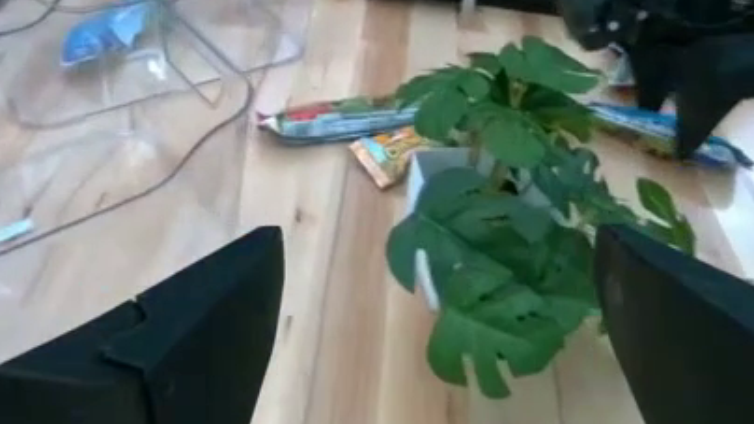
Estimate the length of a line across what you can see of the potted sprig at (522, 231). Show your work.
True span ≈ 13.1 cm
Endpoints: (426, 72), (578, 325)
Span in the image = √((578 − 426)² + (325 − 72)²) = 295 px
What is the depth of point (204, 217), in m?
0.361
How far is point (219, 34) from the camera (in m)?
0.456
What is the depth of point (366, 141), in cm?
42.0
